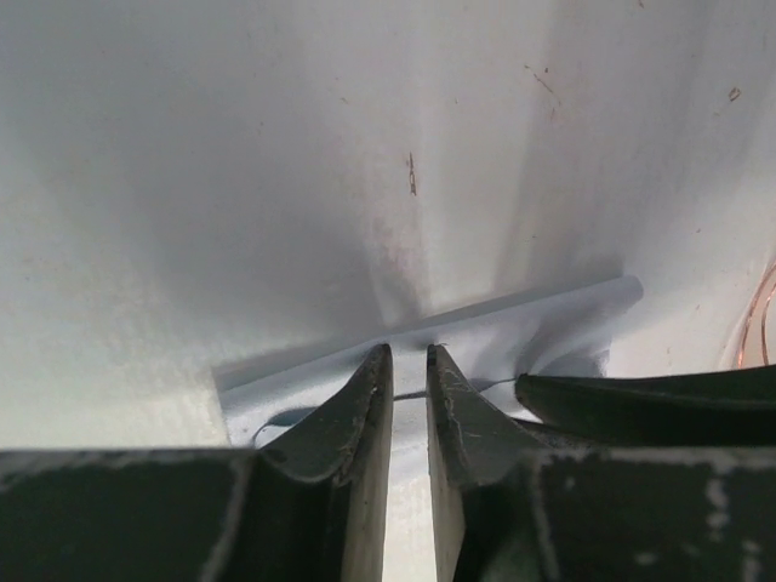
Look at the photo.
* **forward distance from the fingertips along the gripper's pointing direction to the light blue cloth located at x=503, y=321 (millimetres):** 16
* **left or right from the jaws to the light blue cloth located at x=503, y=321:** right
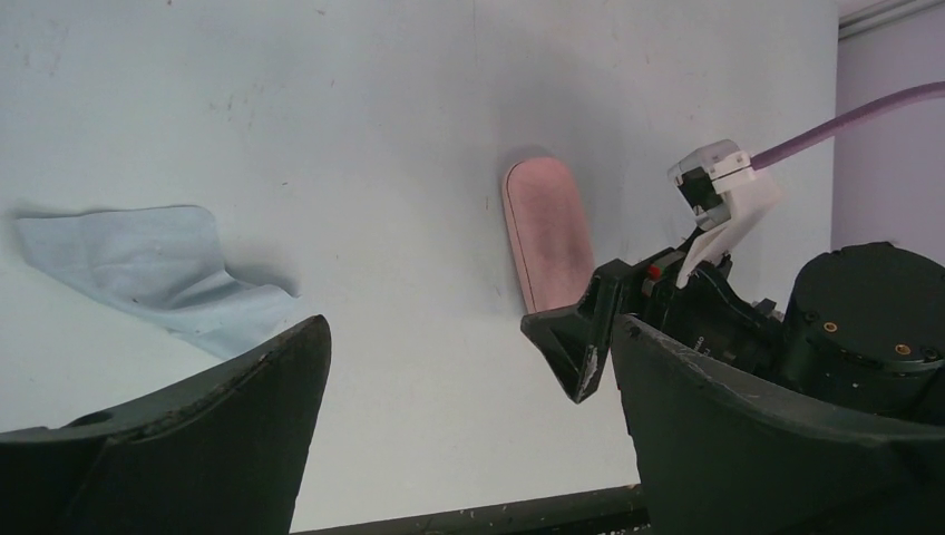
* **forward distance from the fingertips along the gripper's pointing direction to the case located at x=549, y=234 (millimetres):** 201
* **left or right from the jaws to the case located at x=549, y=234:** right
